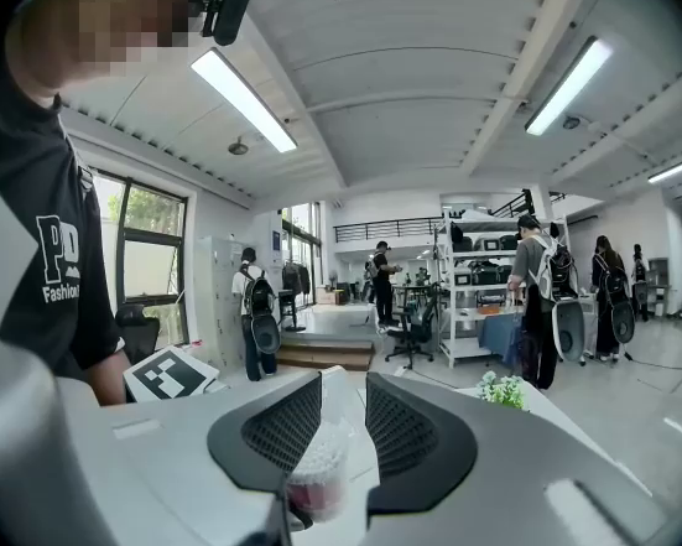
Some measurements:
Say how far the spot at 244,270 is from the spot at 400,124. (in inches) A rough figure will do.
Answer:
around 100 inches
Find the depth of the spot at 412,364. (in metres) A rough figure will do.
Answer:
around 2.21 metres
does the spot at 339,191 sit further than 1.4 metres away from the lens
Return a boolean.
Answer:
true
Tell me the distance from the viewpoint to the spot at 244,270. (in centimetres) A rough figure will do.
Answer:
around 223 centimetres
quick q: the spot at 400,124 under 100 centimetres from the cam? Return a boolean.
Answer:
false
